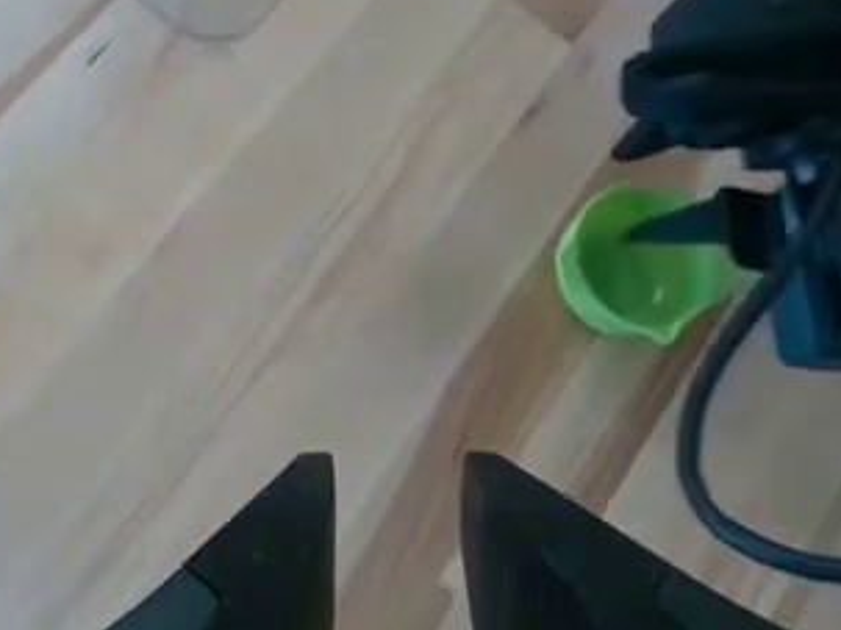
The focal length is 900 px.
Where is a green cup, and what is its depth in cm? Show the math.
Pixel: (636, 287)
Opposite edges: (590, 206), (688, 322)
Apparent size = √((688 − 590)² + (322 − 206)²) = 152 px
True size ≈ 6.6 cm
Depth = focal length × true size / apparent size = 900 × 6.6 / 152 = 39.1 cm
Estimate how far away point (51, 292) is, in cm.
37.3
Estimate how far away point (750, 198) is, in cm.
31.9
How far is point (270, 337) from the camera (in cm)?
38.4
